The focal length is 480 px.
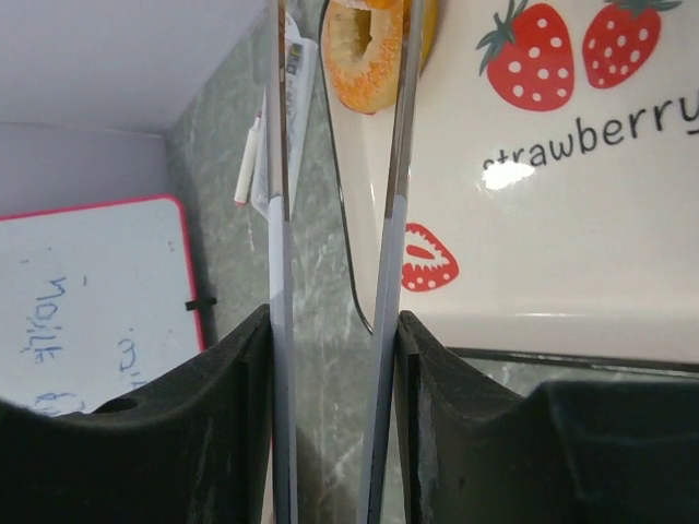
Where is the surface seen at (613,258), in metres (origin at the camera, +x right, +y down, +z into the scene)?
(0.120, -0.002, 0.212)

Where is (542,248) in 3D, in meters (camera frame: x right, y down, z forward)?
(0.099, -0.007, 0.241)

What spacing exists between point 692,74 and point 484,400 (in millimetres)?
181

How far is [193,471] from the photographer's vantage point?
0.065 meters

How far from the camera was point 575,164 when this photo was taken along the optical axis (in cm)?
22.2

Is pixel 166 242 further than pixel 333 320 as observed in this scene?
Yes

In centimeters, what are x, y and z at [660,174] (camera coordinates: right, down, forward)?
(12.9, -3.7, 19.3)

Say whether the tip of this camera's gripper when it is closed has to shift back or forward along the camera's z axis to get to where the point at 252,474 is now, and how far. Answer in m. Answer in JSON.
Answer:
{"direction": "back", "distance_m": 0.050}

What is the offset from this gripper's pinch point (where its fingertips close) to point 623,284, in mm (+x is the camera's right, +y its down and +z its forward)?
(126, -8, 61)

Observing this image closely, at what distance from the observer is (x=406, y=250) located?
1.060ft

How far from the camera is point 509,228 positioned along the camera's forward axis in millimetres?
256

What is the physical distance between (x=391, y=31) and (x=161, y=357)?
53.3 centimetres

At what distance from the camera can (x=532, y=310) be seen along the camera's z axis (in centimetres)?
25.0

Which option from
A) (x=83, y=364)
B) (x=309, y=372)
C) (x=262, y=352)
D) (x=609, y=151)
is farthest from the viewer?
(x=83, y=364)

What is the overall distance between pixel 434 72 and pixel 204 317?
0.497 metres

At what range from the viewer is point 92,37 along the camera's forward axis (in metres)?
0.474

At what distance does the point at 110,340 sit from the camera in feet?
2.088

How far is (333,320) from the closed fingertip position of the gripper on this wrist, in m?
0.268

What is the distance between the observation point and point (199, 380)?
0.088 m

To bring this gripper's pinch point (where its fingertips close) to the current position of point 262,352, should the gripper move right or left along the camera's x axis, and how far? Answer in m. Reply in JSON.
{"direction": "left", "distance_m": 0.018}

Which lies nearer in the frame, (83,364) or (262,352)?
(262,352)

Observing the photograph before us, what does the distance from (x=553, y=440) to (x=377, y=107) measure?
29.8 cm

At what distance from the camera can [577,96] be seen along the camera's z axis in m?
0.218

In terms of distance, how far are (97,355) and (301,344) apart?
338mm

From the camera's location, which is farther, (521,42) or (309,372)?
(309,372)

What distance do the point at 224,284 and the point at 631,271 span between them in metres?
0.500

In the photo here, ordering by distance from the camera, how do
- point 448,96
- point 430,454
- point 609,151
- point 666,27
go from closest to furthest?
point 430,454, point 666,27, point 609,151, point 448,96
